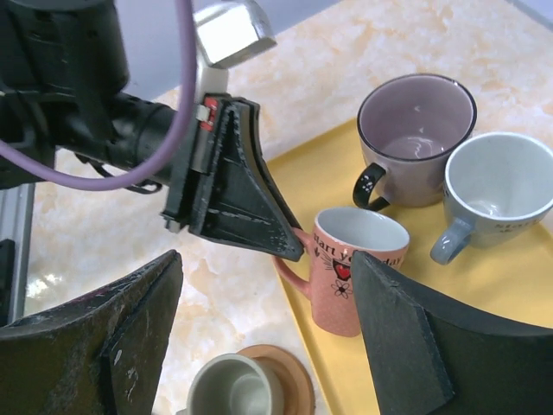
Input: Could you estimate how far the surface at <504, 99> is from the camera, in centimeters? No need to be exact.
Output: 35 cm
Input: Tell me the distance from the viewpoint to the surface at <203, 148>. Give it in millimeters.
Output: 221 mm
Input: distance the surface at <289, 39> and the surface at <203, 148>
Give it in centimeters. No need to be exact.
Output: 36 cm
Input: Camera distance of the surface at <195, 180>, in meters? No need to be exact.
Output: 0.23 m
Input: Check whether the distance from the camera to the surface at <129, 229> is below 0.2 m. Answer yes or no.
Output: No
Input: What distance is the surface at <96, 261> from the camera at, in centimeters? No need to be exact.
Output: 42 cm
